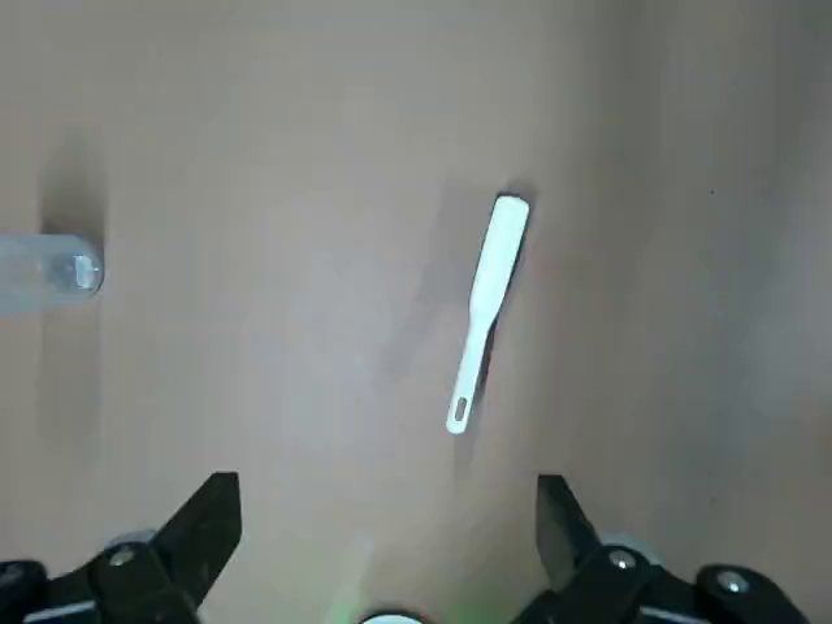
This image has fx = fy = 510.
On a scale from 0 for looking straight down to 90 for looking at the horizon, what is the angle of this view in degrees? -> 10
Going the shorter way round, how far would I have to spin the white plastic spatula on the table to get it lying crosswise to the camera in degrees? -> 75
